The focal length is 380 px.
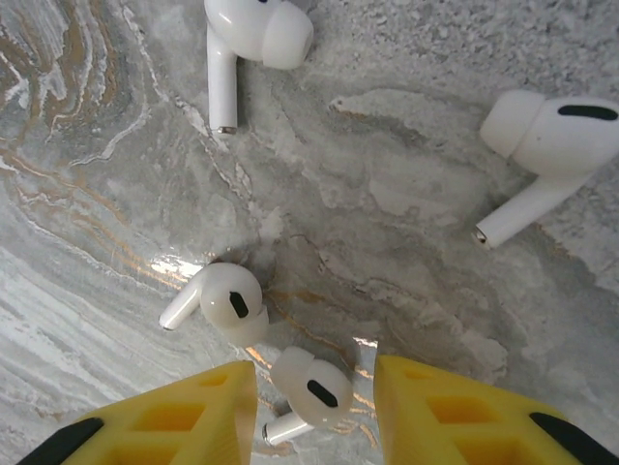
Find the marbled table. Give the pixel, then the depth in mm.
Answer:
[416, 185], 84 mm

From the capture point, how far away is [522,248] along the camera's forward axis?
0.271 ft

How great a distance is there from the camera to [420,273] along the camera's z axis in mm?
90

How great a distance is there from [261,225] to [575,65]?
7.4cm

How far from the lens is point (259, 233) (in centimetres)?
9.7

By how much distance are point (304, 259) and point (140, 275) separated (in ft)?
0.163

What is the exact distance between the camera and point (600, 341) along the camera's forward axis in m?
0.084

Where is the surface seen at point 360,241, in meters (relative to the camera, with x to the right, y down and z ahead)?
(0.012, 0.002, 0.091)

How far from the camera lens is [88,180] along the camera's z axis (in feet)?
0.342

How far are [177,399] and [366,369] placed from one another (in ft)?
0.163

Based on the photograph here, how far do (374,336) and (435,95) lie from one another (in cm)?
5.9

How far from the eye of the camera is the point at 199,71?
0.089 m

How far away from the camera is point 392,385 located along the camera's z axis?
0.252 ft

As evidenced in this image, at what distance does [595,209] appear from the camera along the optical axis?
7.7 cm

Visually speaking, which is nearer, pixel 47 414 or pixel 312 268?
pixel 312 268

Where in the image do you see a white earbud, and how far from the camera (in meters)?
[311, 390], 0.093 meters

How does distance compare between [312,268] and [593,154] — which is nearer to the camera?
[593,154]

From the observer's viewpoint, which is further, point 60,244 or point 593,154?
point 60,244

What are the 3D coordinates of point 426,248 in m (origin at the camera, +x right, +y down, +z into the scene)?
(0.027, 0.004, 0.088)
